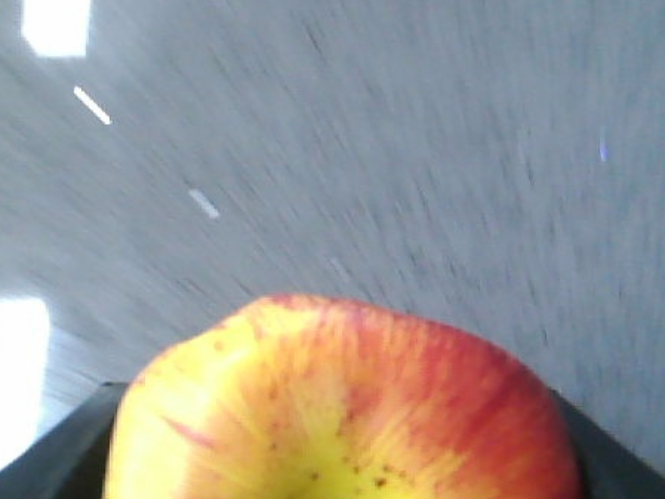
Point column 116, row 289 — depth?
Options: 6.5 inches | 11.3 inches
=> 11.3 inches
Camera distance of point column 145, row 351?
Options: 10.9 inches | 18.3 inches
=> 10.9 inches
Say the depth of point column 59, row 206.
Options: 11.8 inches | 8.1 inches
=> 11.8 inches
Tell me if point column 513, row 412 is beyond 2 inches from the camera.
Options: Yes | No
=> Yes
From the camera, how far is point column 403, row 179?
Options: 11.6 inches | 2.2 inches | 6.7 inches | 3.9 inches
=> 11.6 inches
